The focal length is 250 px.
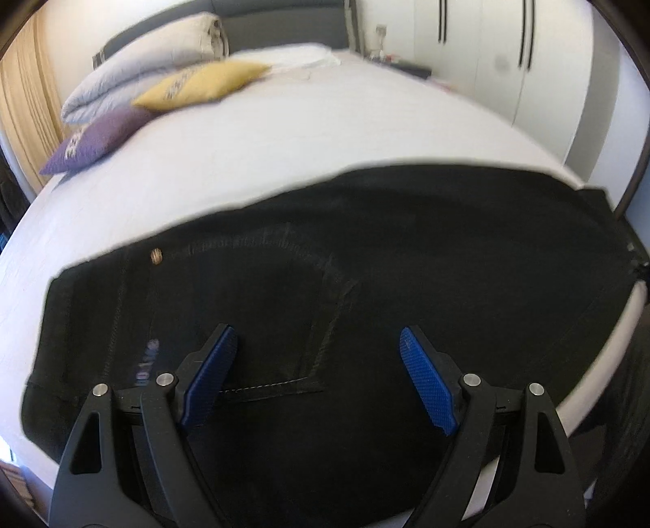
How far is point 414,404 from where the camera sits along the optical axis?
9.9 cm

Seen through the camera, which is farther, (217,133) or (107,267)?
(217,133)

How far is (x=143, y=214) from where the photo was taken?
0.990 ft

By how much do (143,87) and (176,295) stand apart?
134.5 centimetres

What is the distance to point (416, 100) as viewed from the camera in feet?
1.824

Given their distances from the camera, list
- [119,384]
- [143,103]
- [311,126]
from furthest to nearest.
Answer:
[143,103] → [311,126] → [119,384]

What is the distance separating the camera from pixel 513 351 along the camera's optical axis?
0.352 feet

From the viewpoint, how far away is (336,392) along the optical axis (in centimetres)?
10.6

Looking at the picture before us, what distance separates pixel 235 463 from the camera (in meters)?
0.083

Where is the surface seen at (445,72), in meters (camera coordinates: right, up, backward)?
(1.011, 1.546, -1.397)

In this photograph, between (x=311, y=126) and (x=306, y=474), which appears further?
(x=311, y=126)

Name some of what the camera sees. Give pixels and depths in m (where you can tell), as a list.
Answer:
- yellow cushion (199, 85): 0.596 m
- folded duvet (134, 73)
- white bed (284, 134): 0.412 m
- purple cushion (89, 142)

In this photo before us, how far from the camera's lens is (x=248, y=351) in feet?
0.394

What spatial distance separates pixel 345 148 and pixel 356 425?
0.369m

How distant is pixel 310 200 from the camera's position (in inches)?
7.65

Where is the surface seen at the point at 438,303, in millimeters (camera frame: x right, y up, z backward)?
(68, -22, -132)

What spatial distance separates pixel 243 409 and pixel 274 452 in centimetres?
2.6

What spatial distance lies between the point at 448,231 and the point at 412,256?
4.4 centimetres
